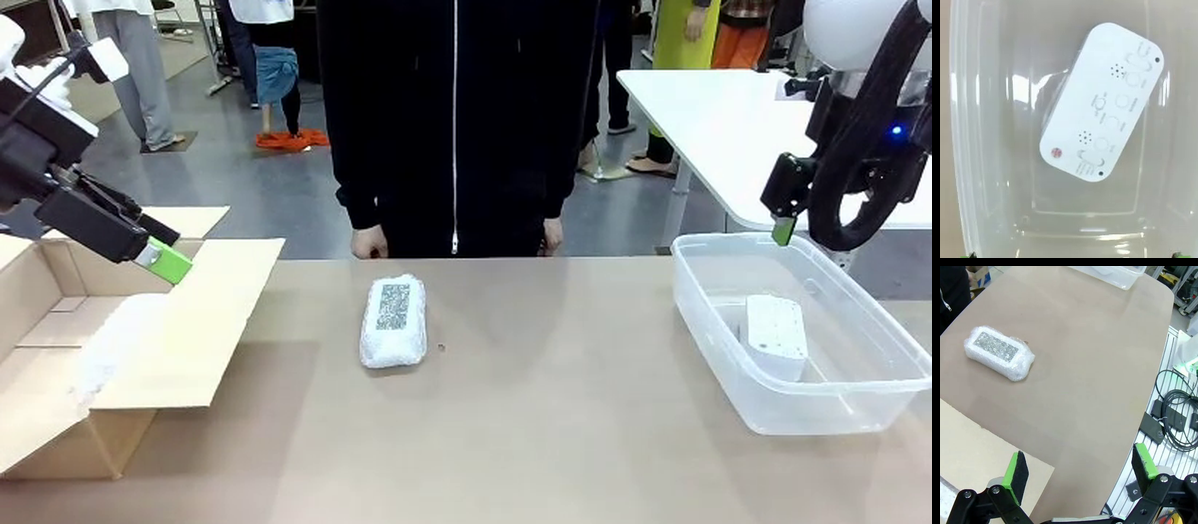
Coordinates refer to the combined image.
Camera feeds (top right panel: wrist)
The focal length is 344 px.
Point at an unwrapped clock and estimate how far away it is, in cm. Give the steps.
Location: (1104, 100)
Opposite edges: (1067, 172), (1134, 33)
Apparent size = sqrt((1134 - 1067)^2 + (172 - 33)^2) = 154 px
Physical size ≈ 13.5 cm
Distance from the camera = focal length * physical size / apparent size = 344 * 13.5 / 154 = 30.2 cm
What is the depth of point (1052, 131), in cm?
29.5
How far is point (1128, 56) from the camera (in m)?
0.276
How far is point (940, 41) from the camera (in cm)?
32.4
